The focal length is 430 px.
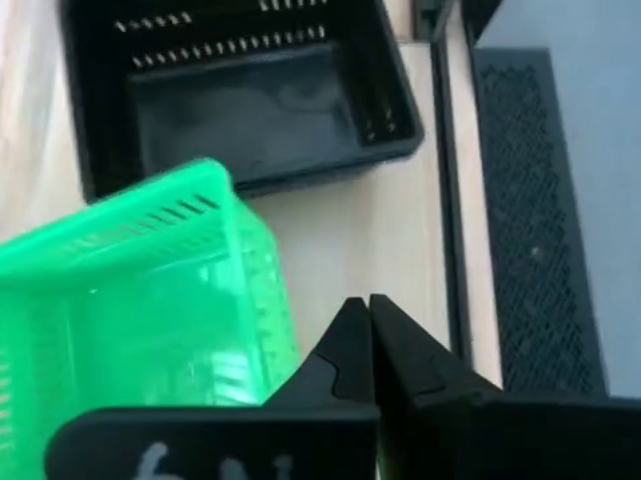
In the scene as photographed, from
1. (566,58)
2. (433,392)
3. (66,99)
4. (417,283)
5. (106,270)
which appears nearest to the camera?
(433,392)

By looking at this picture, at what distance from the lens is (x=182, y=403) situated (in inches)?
8.78

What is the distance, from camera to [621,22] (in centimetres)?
148.1

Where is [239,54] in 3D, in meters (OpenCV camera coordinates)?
(-0.053, -0.122, 0.283)

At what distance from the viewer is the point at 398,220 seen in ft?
0.884

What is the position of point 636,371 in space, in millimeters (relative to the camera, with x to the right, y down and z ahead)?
(873, 364, 1193)

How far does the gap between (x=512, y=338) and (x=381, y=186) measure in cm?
39.9

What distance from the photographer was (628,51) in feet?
4.771

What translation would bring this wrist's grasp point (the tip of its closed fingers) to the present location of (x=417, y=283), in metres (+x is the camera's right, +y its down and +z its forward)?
(0.049, 0.007, 0.153)

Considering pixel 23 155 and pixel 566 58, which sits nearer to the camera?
pixel 23 155

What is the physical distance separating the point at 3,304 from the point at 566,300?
0.620m

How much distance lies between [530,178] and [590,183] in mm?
877

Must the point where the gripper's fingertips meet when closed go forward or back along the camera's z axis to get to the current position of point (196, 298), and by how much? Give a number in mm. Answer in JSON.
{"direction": "forward", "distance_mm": 120}

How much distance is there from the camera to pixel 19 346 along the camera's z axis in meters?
0.204

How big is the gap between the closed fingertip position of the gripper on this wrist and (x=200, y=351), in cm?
14.2

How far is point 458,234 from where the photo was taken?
0.935ft

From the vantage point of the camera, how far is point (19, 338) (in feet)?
0.674

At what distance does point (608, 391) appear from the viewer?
1.861 feet

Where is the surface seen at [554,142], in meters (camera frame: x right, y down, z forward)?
(0.344, -0.144, 0.637)

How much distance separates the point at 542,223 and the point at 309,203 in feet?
1.527

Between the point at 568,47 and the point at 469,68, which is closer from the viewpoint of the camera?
the point at 469,68

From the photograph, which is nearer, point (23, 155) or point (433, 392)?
point (433, 392)

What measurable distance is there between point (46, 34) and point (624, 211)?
1.497m

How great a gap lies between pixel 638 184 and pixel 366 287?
1.453 m

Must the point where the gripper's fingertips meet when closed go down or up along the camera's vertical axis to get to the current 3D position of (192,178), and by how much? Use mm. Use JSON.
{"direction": "up", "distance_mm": 41}

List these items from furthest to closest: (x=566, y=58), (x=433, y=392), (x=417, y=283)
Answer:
1. (x=566, y=58)
2. (x=417, y=283)
3. (x=433, y=392)

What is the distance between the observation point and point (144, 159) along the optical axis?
0.261m
